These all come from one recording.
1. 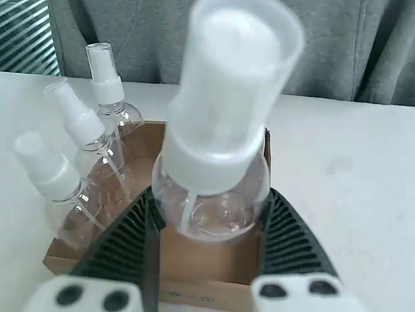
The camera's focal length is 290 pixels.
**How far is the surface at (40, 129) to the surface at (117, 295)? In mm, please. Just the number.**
382

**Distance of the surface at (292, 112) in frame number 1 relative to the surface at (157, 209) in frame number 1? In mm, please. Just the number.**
323

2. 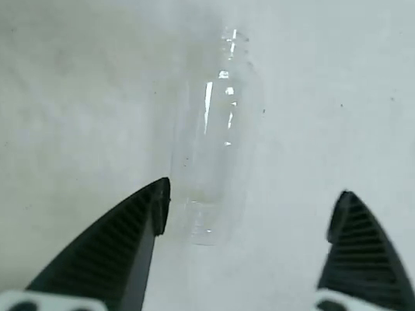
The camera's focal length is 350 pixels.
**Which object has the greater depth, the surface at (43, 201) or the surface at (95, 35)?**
surface at (43, 201)

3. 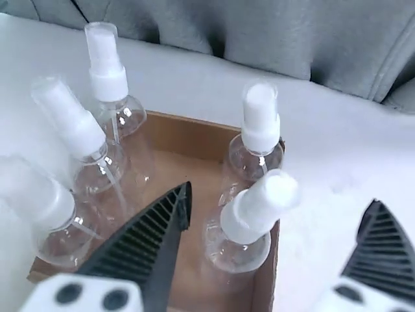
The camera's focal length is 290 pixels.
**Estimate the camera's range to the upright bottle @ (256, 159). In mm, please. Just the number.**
185

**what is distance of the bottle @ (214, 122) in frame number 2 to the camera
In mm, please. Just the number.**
200

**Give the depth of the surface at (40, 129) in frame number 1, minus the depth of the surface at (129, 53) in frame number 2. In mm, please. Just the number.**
200

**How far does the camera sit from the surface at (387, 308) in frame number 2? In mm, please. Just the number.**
78

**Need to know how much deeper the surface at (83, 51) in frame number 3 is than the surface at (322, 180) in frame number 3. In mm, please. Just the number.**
79

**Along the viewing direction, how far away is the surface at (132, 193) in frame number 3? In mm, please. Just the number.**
269

